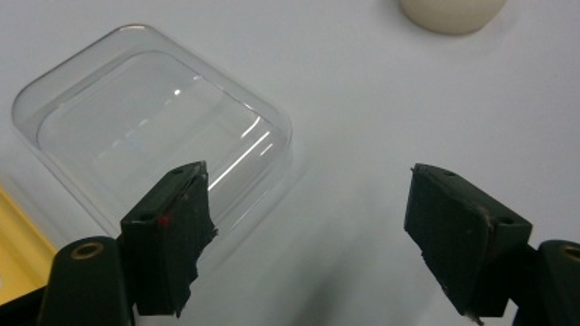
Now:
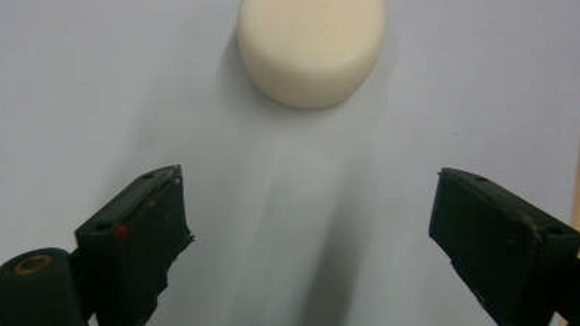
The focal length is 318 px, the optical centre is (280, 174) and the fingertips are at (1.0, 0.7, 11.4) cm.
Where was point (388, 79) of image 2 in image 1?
[506, 32]
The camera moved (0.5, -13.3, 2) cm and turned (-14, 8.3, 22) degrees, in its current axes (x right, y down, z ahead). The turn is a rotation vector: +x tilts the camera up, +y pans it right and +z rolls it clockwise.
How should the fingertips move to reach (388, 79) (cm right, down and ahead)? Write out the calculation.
Same point in image 1: (506, 32)
Lens distortion: small
Corrected for the turn = (506, 32) rotated by (14, -8.3, -22) degrees = (388, -135)
Disparity in y = -135 − 79 = -214 px
Pixels from centre = -135 − 174 = -309 px
Depth = (focal length × move down − pixels from centre × move ahead) / disparity = (318 × (-13.3) − (-309) × 2) / (-214) = (-4229.4 − (-618)) / (-214) = -3611.4 / (-214) = 16.9 cm
Right of the camera = (x − centre x) × depth / focal length = (388 − 280) × 16.9 / 318 = 5.7 cm
Down from the camera = (y − centre y) × depth / focal length = (79 − 174) × 16.9 / 318 = -5.0 cm
From the fingertips = (right, down, depth) − fingertips = (5.7, -5.0, 16.9) − (1.0, 0.7, 11.4) = (4.7, -5.7, 5.5) cm
Between the fingers? no
